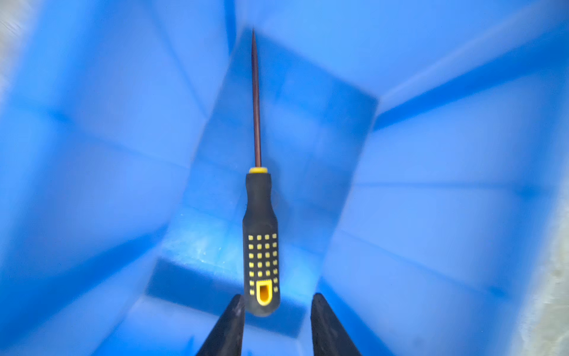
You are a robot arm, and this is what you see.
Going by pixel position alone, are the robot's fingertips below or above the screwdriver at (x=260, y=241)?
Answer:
below
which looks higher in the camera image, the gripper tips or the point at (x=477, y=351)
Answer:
the gripper tips
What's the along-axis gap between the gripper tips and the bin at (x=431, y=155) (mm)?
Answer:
approximately 40 mm
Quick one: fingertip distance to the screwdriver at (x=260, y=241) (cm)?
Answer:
approximately 4.1 cm
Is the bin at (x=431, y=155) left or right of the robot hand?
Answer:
right
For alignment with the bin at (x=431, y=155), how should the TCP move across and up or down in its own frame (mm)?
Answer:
81 mm to the right; 54 mm up
